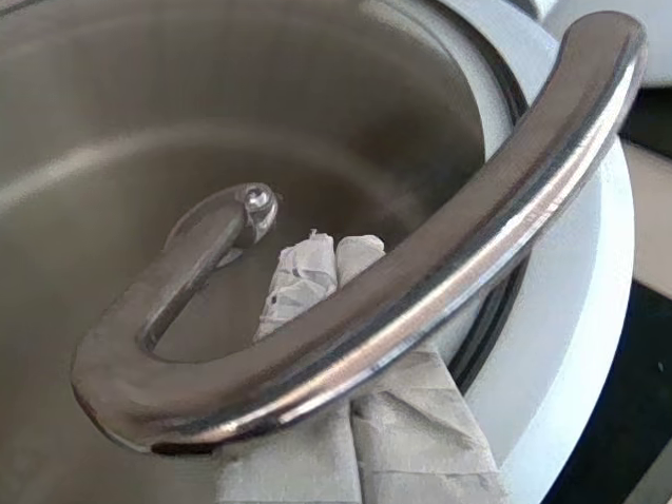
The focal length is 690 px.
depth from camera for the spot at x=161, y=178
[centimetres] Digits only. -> 35.6
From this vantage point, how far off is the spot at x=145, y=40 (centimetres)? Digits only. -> 34.5
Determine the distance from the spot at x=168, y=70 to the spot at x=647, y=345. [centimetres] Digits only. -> 26.5
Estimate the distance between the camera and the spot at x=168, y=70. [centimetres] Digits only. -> 34.7
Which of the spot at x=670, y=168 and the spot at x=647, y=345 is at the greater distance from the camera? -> spot at x=670, y=168
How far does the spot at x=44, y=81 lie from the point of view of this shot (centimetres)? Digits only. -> 35.0
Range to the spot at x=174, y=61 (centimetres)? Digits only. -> 34.4
